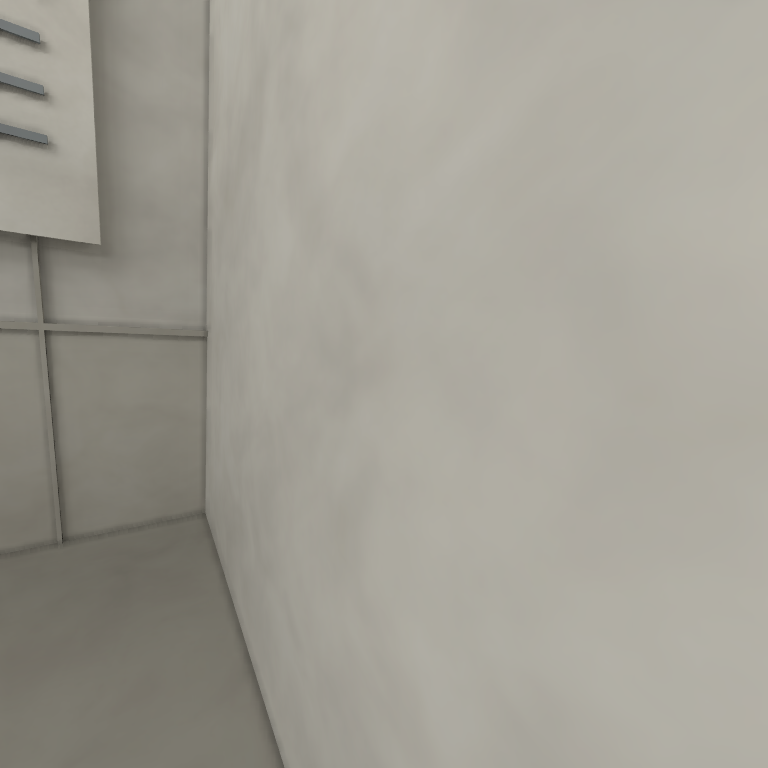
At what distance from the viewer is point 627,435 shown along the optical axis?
31.4 centimetres

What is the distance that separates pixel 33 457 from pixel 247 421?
4.105 feet

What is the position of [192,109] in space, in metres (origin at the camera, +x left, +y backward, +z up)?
(0.929, -1.795, 1.332)

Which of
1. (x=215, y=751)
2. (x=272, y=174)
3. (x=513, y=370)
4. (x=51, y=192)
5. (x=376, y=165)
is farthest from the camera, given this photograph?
(x=51, y=192)

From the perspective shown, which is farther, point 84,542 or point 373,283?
point 84,542

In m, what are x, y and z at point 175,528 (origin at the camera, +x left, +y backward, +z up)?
(1.196, -2.121, -0.829)

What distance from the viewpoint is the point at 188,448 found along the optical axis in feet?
7.042

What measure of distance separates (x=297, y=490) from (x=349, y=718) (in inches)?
18.99

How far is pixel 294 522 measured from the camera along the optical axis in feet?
3.249

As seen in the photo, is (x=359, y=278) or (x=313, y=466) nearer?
(x=359, y=278)

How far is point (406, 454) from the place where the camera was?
572mm

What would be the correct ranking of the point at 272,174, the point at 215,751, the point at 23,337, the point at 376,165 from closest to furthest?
the point at 376,165 < the point at 272,174 < the point at 215,751 < the point at 23,337

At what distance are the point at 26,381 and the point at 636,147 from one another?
230.6 cm

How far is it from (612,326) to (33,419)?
2330 mm

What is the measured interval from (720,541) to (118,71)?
245.2cm

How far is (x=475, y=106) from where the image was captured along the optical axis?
440mm

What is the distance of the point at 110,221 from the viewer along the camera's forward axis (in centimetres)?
173.1

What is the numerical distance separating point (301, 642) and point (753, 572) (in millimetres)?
1021

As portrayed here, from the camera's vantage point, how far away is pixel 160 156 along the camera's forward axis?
1.772 m

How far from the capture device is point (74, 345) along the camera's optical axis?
68.81 inches

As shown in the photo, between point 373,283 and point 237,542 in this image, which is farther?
point 237,542

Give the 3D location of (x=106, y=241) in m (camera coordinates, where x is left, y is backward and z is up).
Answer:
(1.306, -1.741, 0.671)

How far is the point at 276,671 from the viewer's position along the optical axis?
1.162 metres
